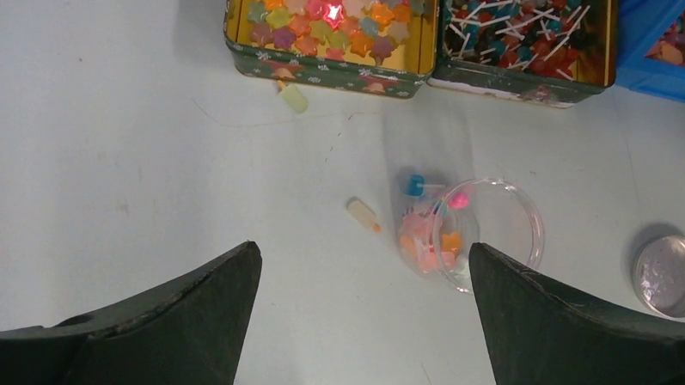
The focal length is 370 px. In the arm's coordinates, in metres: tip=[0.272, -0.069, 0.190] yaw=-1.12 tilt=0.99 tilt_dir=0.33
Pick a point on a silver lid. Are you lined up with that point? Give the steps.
Silver lid: pixel (671, 275)
Going straight down, the gripper lands at: (328, 247)
Offset right in the image ≈ 0.366 m
Offset up in the image ≈ -0.033 m
Image right, in the arm's axes = (cos(yaw), sin(yaw)) = (cos(-1.12), sin(-1.12)) = (0.436, -0.900)
Image up, in the arm's axes = (-sin(yaw), cos(yaw)) = (0.900, 0.436)
Move = offset right × image right + offset up × image up = 0.366 × (0.436, -0.900) + (-0.033) × (0.900, 0.436) = (0.130, -0.344) m
Goal = tip + move = (0.272, -0.069) + (0.130, -0.344) = (0.402, -0.413) m
Length of the move = √(0.130² + (-0.344)²) = 0.368 m
Lined up (within 0.02 m)? 0.368 ≥ 0.02, so no
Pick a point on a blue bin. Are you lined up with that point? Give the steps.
Blue bin: pixel (666, 81)
Going straight down, the gripper lands at: (328, 247)
Offset right in the image ≈ 0.325 m
Offset up in the image ≈ 0.159 m
Image right, in the arm's axes = (cos(yaw), sin(yaw)) = (cos(-1.12), sin(-1.12)) = (0.436, -0.900)
Image up, in the arm's axes = (-sin(yaw), cos(yaw)) = (0.900, 0.436)
Move = offset right × image right + offset up × image up = 0.325 × (0.436, -0.900) + 0.159 × (0.900, 0.436) = (0.285, -0.223) m
Goal = tip + move = (0.272, -0.069) + (0.285, -0.223) = (0.557, -0.292) m
Length of the move = √(0.285² + (-0.223)²) = 0.362 m
Lined up (within 0.02 m)? 0.362 ≥ 0.02, so no
